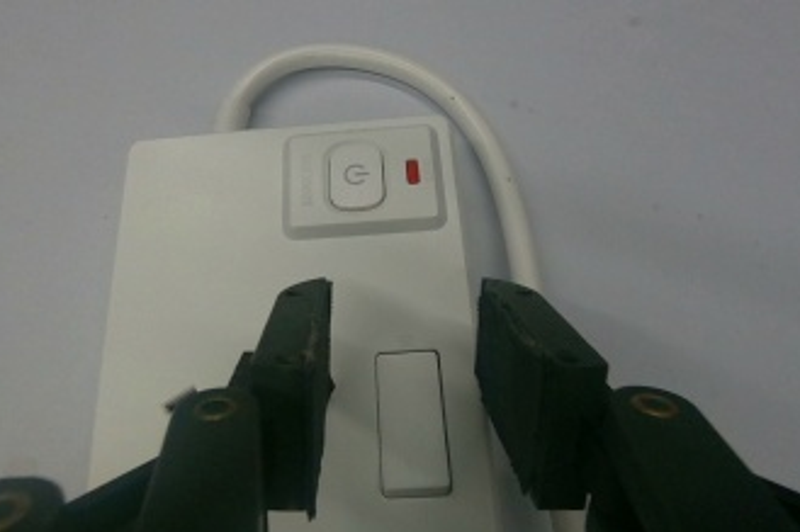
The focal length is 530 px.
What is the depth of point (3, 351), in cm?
15.0
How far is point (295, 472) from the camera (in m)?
0.073
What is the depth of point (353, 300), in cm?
12.1
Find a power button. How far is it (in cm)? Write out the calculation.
Location: (353, 159)
Opposite edges: (329, 176), (382, 176)
Size in the image = 382 - 329 = 53 px
Actual size ≈ 1.3 cm
Distance from the camera = focal length * actual size / size in the image = 530 * 1.3 / 53 = 13.0 cm
